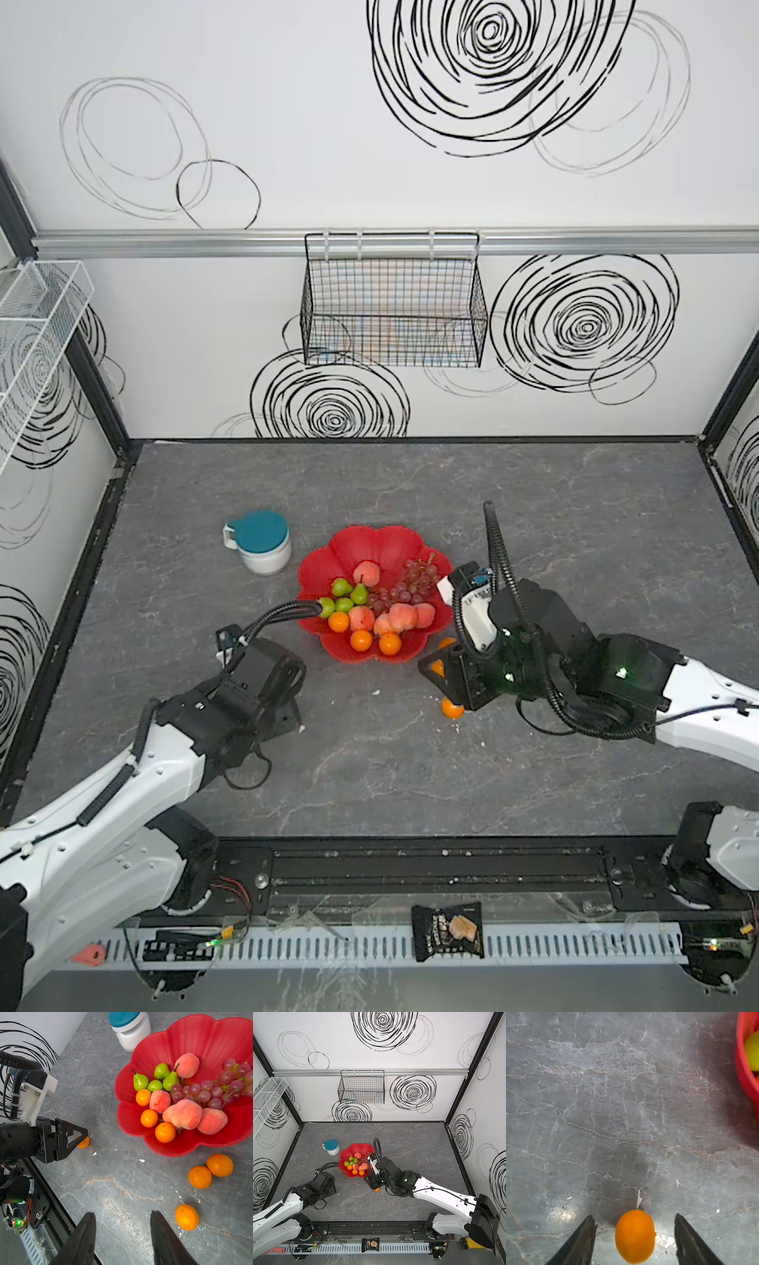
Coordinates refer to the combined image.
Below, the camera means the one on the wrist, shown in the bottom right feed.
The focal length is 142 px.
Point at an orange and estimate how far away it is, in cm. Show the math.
Position in the image: (635, 1236)
Edge pixels: (615, 1233), (655, 1239)
Apparent span = sqrt((655 - 615)^2 + (1239 - 1233)^2) = 40 px
True span ≈ 2.9 cm
Depth = focal length * true span / apparent span = 142 * 2.9 / 40 = 10.3 cm
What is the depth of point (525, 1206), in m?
0.11
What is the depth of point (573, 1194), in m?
0.12
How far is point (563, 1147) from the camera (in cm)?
12.0
